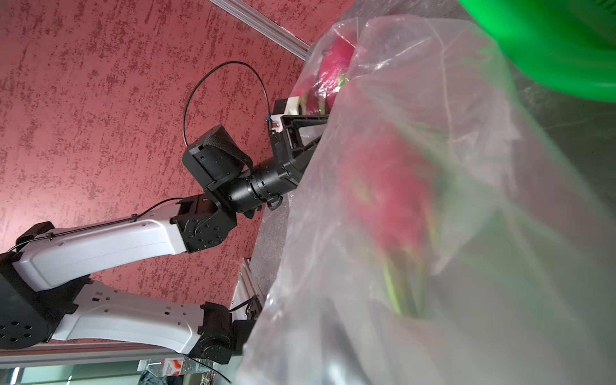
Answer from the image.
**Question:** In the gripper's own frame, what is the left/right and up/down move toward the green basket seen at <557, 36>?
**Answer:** right 121 millimeters, up 102 millimeters

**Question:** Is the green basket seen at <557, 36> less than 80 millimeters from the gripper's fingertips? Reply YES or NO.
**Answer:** NO

